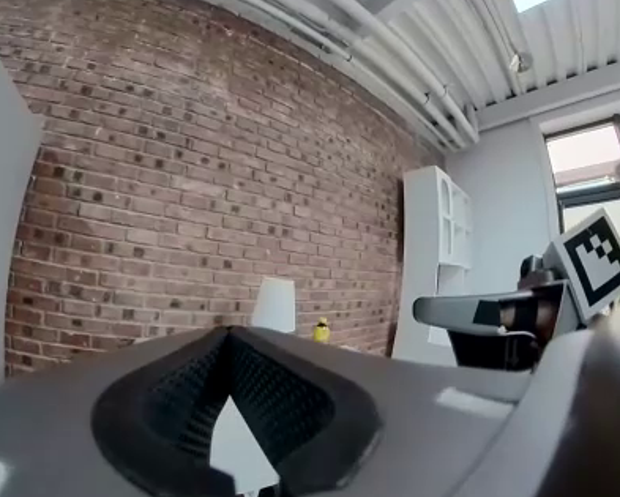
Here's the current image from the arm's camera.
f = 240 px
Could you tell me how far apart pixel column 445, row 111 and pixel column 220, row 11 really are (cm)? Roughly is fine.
246 cm.
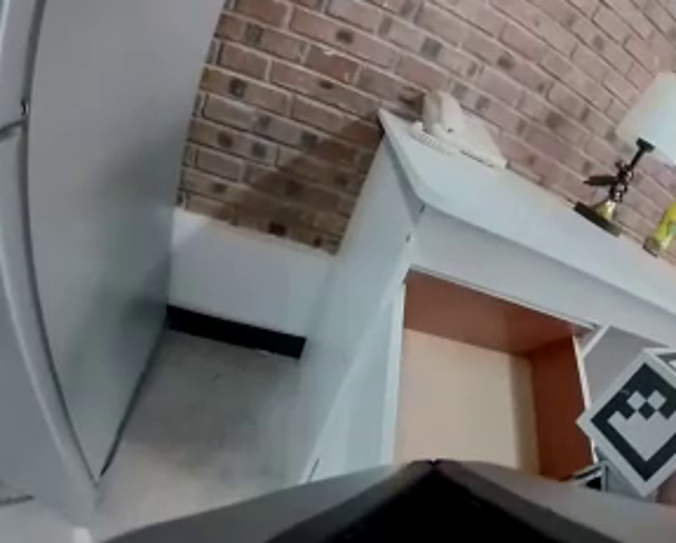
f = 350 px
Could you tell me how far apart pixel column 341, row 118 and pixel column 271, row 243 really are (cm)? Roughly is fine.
35 cm.
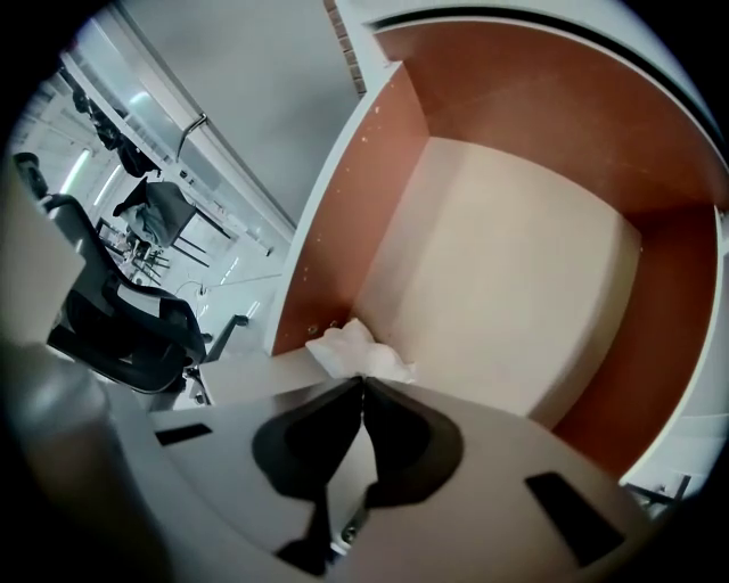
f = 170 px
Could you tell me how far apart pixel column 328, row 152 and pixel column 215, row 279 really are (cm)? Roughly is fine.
154 cm.
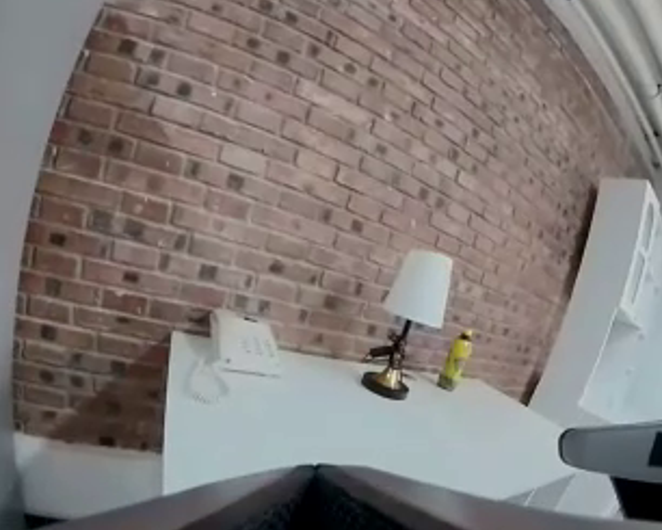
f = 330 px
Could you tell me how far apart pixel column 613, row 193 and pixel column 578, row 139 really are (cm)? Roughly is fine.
36 cm.
